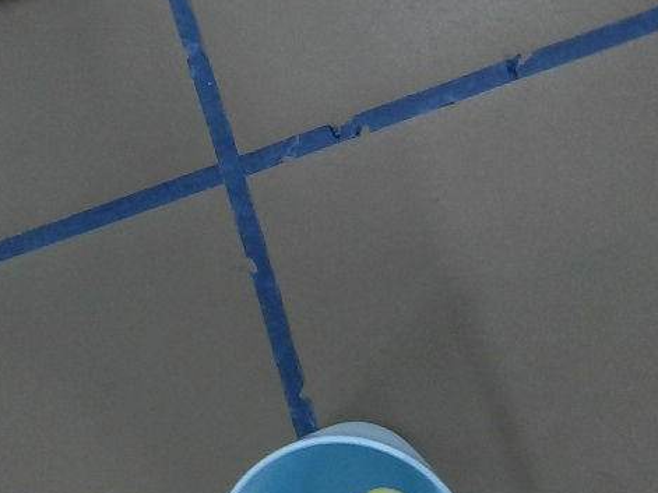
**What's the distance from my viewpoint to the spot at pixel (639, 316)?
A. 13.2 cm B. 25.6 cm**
B

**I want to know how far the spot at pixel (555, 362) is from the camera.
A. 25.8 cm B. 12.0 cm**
A

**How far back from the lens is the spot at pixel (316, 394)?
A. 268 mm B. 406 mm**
A

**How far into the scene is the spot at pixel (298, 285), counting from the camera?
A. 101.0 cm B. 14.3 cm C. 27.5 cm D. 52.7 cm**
C

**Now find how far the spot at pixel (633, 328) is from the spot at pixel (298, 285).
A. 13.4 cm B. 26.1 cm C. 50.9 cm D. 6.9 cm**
A

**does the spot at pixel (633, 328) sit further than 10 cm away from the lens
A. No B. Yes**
B

